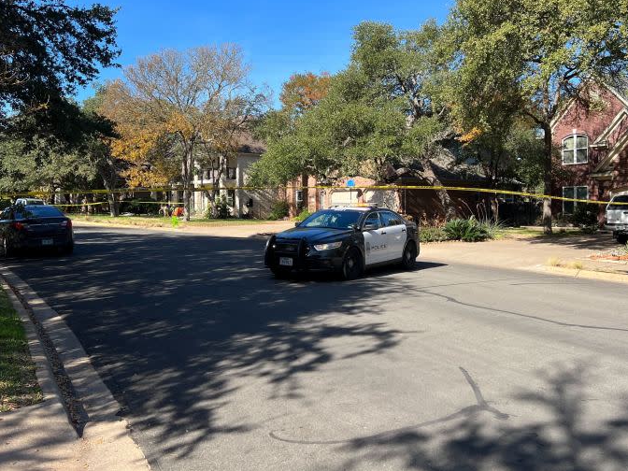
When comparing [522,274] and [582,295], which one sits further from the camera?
[522,274]

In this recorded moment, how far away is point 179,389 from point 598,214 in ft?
94.6

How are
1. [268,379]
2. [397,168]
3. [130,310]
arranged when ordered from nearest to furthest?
[268,379] → [130,310] → [397,168]

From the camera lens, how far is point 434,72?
25.6 metres

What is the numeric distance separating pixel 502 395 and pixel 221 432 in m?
2.43

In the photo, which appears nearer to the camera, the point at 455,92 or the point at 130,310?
the point at 130,310

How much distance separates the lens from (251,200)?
4467 cm

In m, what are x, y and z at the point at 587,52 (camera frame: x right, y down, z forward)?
(6.56, -4.39, 13.93)

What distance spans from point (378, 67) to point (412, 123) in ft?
10.1

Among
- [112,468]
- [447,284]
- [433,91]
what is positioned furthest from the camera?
[433,91]

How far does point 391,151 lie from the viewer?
23455mm

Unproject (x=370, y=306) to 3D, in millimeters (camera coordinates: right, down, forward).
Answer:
(890, 1104, 9351)

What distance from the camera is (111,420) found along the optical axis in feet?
16.2

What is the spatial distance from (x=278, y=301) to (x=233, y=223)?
27380 millimetres

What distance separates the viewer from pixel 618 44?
13.7m

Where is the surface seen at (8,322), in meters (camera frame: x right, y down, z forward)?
(-3.95, 1.13, 7.70)

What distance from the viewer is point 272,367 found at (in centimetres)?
615

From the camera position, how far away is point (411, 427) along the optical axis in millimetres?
4542

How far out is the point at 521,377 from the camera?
225 inches

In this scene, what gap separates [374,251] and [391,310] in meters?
3.91

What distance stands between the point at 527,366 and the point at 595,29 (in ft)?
32.7

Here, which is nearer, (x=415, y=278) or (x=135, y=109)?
(x=415, y=278)

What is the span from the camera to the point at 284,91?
54470mm
